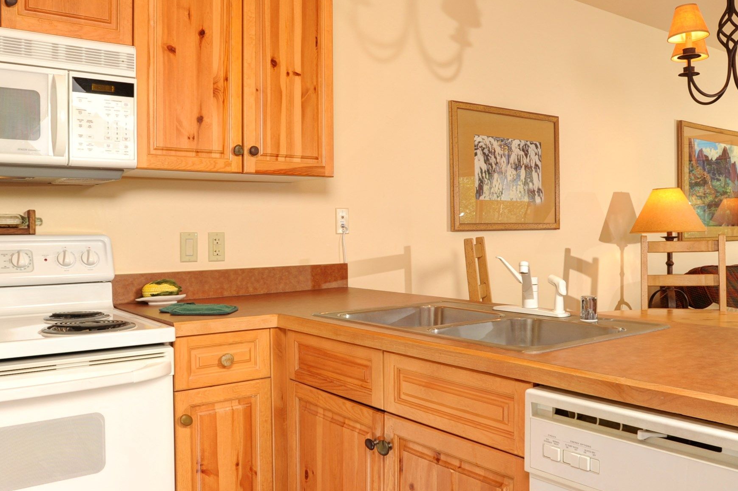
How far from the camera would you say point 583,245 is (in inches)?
164

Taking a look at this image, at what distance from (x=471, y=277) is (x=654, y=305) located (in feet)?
6.07

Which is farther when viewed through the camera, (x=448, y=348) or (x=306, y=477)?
(x=306, y=477)

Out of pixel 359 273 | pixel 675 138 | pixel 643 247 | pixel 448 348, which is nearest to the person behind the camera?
pixel 448 348

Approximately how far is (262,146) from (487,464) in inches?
56.7

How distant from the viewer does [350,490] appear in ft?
6.08

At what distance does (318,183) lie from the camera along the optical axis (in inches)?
116

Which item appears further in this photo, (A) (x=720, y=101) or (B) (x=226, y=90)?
(A) (x=720, y=101)

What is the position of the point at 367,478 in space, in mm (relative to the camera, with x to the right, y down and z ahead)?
(-4, 613, 1783)

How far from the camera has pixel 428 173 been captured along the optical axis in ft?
11.0

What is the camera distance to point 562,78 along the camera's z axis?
4.01 m

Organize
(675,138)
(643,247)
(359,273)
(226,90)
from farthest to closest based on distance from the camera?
(675,138) → (643,247) → (359,273) → (226,90)

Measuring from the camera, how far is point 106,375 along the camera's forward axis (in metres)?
1.74

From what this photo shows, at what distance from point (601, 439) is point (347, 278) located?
6.36 feet

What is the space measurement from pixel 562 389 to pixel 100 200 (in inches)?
70.3

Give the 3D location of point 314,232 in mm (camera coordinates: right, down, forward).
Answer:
(-240, -58, 2944)

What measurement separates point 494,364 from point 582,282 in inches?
116

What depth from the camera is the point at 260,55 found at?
2.41 m

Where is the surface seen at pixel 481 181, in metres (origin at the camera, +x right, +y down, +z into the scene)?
(0.60, -0.34, 3.57)

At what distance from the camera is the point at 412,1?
129 inches

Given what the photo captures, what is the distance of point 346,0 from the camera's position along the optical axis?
3.01m

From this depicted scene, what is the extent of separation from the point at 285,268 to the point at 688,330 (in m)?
1.61

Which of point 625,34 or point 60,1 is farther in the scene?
point 625,34
